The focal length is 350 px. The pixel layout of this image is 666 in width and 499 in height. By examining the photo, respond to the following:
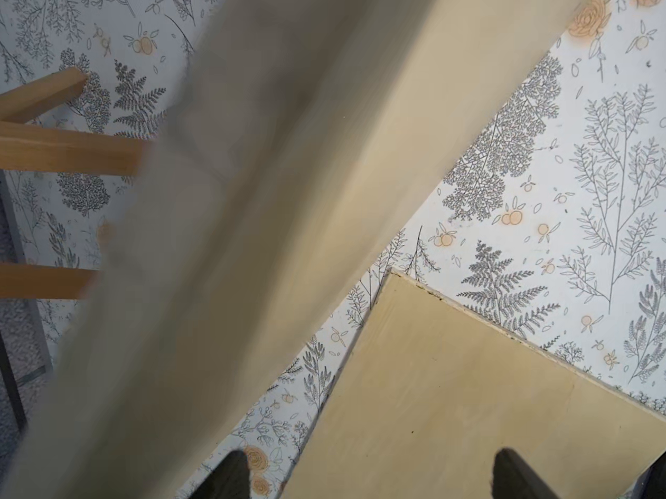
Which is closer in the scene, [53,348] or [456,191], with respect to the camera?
[456,191]

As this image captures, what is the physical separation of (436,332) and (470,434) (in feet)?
0.374

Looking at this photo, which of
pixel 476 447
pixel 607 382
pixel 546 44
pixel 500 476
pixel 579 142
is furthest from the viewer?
pixel 476 447

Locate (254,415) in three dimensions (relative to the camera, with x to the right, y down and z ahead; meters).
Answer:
(-0.091, 0.186, 0.430)

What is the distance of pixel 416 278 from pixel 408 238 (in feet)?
0.121

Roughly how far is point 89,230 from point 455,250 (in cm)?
39.5

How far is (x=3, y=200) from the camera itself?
0.473m

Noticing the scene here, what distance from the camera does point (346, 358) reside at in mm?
373

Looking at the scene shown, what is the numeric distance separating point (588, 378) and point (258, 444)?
0.372 metres

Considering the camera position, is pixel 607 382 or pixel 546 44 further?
pixel 607 382

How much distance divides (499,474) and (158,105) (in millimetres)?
388

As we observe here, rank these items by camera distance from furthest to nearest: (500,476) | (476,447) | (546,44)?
(476,447) > (546,44) > (500,476)

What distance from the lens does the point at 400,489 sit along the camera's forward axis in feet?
1.294

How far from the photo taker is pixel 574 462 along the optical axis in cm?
32.6

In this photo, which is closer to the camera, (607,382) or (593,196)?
(593,196)

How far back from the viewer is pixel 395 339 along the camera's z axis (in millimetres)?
347

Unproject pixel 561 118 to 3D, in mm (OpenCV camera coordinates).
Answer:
(177, -95, 263)

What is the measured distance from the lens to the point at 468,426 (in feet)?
1.143

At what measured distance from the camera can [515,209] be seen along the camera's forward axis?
28.8 centimetres

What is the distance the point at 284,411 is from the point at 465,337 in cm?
22.6

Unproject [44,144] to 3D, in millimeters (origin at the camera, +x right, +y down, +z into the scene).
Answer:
(-148, -51, 203)

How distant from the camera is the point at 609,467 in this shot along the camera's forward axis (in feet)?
1.038

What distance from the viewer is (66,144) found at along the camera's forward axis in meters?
0.208
